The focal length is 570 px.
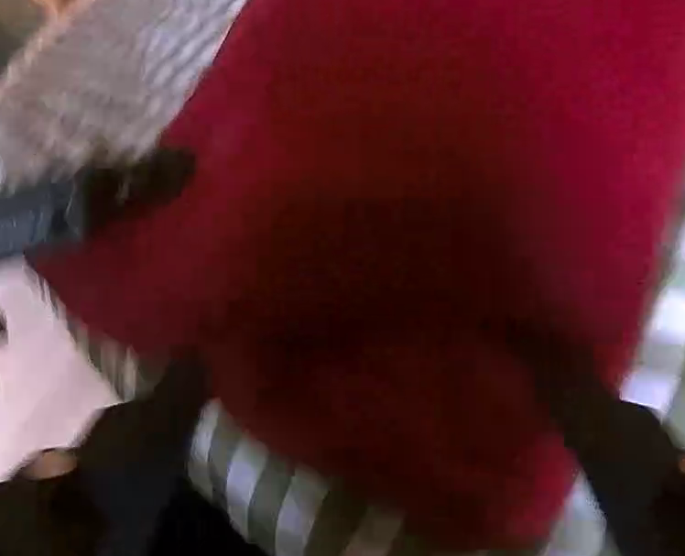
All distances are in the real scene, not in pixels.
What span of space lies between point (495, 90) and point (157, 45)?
284 mm

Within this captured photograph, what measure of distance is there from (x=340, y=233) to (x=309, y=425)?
6.3 centimetres

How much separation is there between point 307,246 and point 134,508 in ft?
0.40

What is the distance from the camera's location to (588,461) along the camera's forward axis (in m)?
0.08

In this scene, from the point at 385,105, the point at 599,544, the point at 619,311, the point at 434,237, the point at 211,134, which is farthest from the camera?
the point at 211,134

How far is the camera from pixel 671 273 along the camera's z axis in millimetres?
141

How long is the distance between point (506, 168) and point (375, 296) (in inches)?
2.27

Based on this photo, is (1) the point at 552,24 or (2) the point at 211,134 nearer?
(1) the point at 552,24

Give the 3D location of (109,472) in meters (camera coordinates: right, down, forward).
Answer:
(-0.033, 0.028, 0.072)

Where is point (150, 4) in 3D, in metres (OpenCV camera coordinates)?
(-0.172, -0.234, 0.434)

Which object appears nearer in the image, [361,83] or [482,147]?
[482,147]

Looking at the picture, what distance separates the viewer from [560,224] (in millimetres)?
155

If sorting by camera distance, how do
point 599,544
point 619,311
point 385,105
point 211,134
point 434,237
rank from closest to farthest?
point 599,544
point 619,311
point 434,237
point 385,105
point 211,134

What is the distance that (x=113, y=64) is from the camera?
38.7cm

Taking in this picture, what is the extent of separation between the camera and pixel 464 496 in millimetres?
132

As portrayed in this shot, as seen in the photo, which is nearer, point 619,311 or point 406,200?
point 619,311

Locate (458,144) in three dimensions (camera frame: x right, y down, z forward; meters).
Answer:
(0.039, -0.044, 0.183)

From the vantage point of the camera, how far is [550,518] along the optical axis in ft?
0.41

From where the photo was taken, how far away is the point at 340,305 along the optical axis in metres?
0.17

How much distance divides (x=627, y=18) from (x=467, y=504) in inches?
7.10

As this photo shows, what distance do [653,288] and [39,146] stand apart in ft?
1.29

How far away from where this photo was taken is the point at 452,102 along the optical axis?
192mm

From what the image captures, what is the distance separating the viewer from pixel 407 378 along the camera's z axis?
15.1 centimetres
